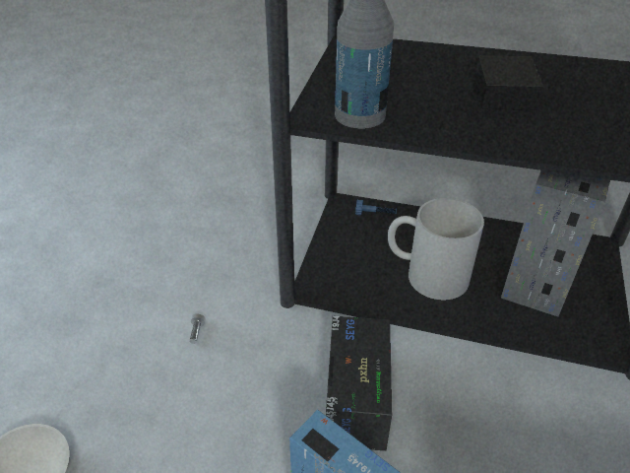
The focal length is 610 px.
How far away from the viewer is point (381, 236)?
0.939 metres

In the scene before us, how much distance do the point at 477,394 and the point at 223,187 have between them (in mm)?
537

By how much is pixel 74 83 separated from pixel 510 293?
1025 millimetres

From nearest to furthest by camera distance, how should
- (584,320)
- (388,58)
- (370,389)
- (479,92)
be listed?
(388,58), (370,389), (479,92), (584,320)

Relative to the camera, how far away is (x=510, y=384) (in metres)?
0.751

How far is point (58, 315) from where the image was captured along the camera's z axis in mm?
825

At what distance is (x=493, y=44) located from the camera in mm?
1450

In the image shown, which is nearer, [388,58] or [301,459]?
[301,459]

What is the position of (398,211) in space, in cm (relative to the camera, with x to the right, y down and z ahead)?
(13.3, -4.0, 98.3)

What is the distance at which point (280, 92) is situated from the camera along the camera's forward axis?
0.619 meters

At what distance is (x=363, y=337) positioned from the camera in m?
0.709

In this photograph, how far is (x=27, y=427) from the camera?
0.667 meters

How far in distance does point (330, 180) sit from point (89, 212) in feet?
1.321

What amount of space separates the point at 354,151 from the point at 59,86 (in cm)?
68.8

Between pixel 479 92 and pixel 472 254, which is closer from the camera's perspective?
pixel 479 92

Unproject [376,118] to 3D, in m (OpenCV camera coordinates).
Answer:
(0.065, -0.125, 0.654)

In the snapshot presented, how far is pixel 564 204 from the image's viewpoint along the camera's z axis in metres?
0.716
